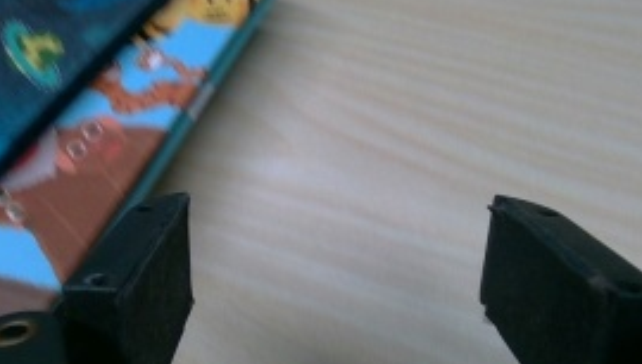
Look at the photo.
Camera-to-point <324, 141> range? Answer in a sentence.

Its depth is about 7.0 inches.

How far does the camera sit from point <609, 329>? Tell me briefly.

2.5 inches or so.

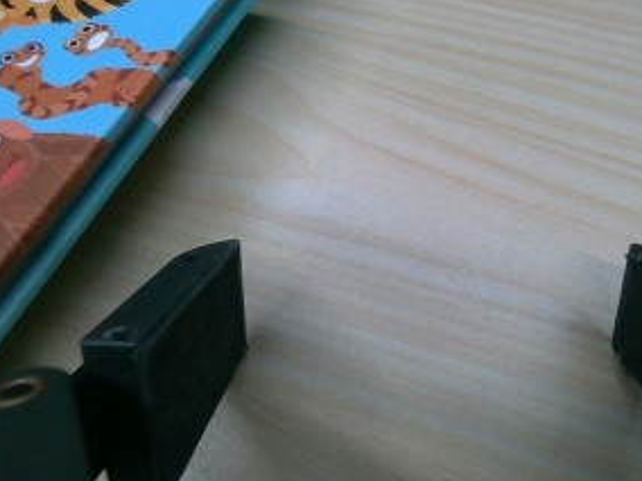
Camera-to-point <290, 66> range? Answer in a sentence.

Its depth is about 5.7 inches.

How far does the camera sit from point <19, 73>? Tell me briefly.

4.1 inches or so.

